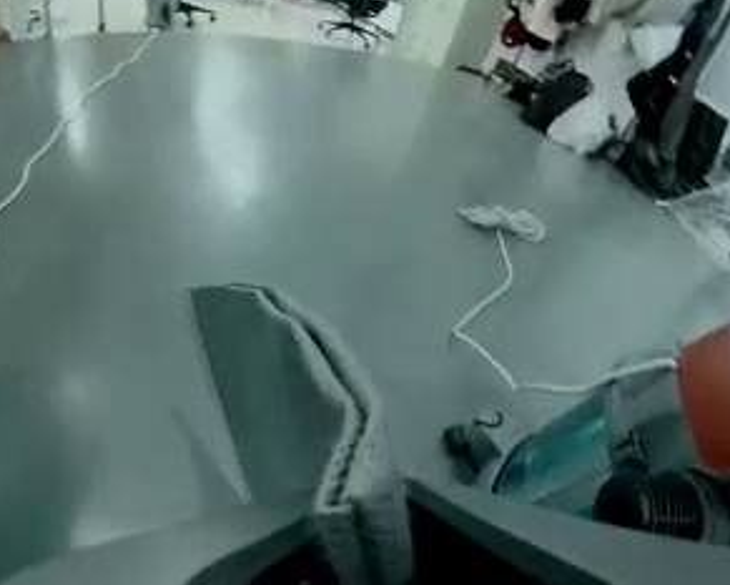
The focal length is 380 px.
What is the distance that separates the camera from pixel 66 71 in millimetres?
1152

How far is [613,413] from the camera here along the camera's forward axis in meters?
0.294

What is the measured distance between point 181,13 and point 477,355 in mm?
3922

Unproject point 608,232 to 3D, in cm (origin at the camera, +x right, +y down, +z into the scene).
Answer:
(95.3, -24.3, 133.2)

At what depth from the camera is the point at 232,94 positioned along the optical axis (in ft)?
4.176

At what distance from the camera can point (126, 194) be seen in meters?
0.785

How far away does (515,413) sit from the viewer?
651 mm

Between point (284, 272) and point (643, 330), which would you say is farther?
point (643, 330)

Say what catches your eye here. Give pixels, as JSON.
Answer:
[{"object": "grey dust bag", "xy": [274, 390]}]

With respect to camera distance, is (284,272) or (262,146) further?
(262,146)

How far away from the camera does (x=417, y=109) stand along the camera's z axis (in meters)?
1.650

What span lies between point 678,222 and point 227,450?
2.486m

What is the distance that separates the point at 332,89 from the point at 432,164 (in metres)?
0.648

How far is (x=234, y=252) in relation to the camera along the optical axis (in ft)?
2.461

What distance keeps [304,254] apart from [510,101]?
90.12 inches

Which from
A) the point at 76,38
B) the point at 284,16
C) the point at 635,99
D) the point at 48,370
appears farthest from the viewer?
the point at 284,16

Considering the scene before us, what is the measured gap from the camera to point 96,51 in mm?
1341

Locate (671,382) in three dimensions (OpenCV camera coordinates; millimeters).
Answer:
(257, 76, 263)
